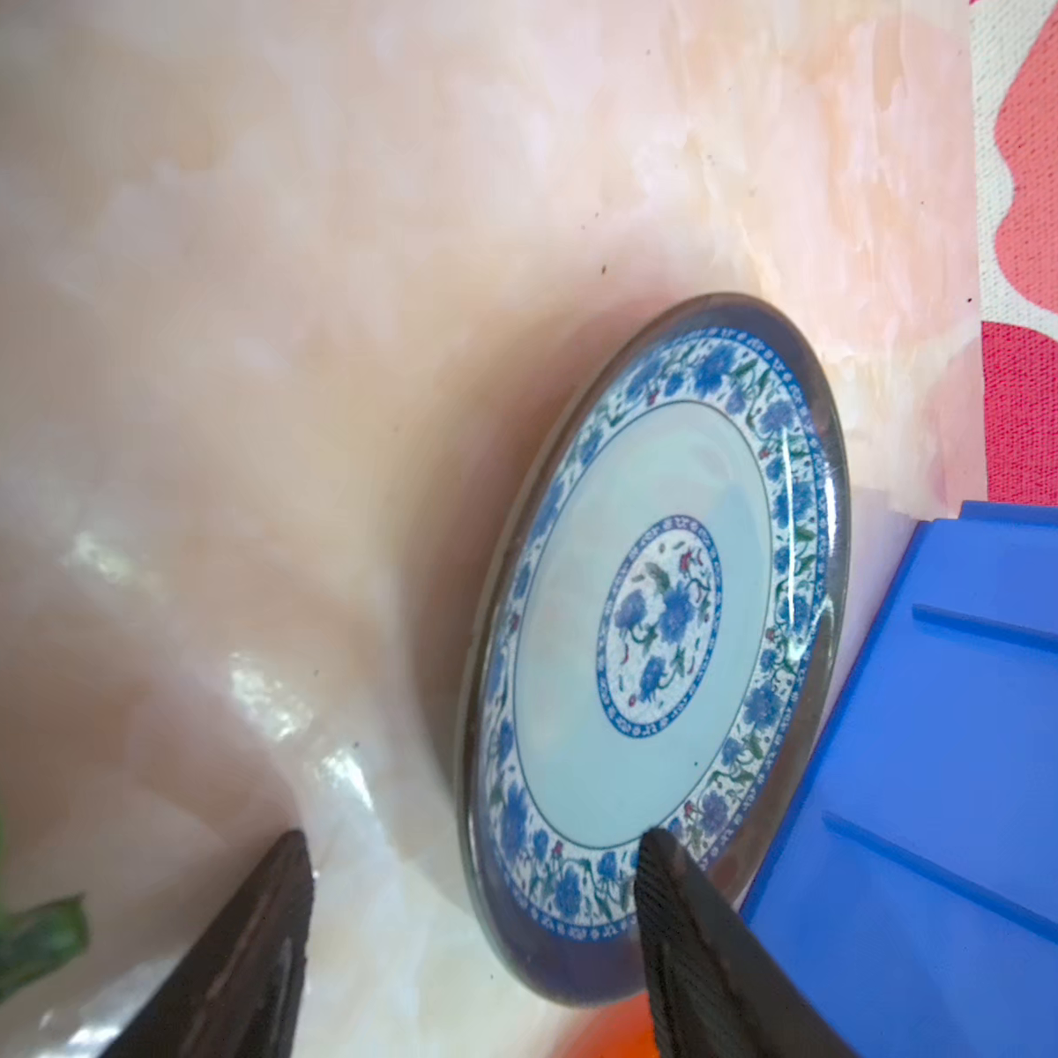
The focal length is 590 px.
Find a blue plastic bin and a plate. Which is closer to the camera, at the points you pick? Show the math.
Blue plastic bin: at (968, 897), depth ≈ 18.3 cm
Plate: at (668, 578), depth ≈ 14.9 cm
Comparison: 14.9 < 18.3
Closer: plate
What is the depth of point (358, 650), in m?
0.10
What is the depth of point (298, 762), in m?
0.10
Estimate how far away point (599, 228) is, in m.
0.12
